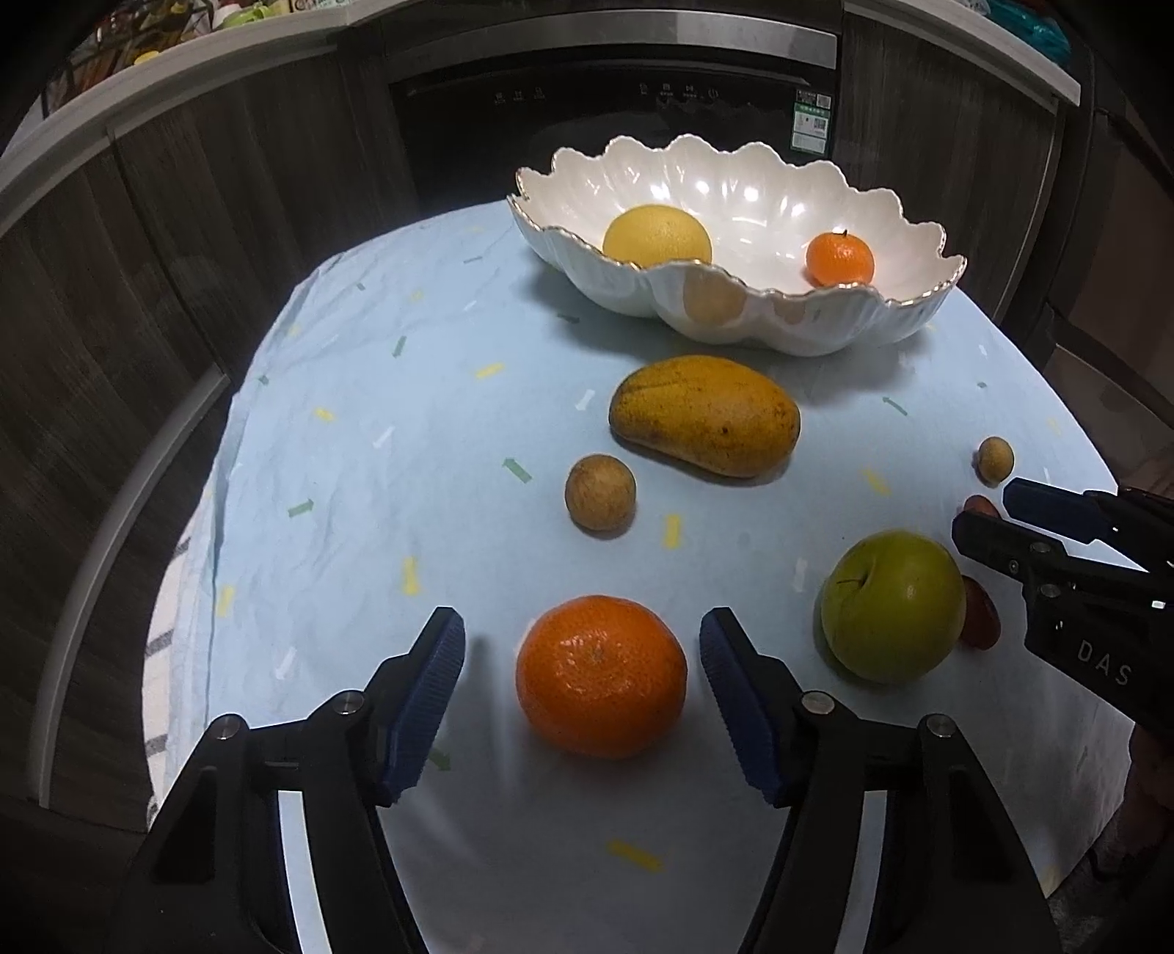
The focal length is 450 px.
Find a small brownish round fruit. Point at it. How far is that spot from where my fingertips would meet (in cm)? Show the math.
Where the fingertips would meet: at (580, 618), depth ~ 13.1 cm
Small brownish round fruit: at (601, 485), depth ~ 14.9 cm
Ahead = object depth - fingertip depth = 14.9 - 13.1 = 1.8 cm
Right of the fingertips ~ 0.7 cm
Down from the fingertips ~ -4.0 cm
Distance = sqrt(ahead**2 + right**2 + down**2) = sqrt(1.8**2 + 0.7**2 + (-4.0)**2) = 4.4 cm
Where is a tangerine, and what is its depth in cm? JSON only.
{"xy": [601, 667], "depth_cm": 10.3}
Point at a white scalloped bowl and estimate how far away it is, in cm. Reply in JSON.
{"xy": [760, 207], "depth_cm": 29.5}
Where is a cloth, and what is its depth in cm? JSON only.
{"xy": [422, 398], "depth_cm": 21.1}
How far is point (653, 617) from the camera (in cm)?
11.8
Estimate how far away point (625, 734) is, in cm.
9.9
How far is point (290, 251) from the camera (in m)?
0.422
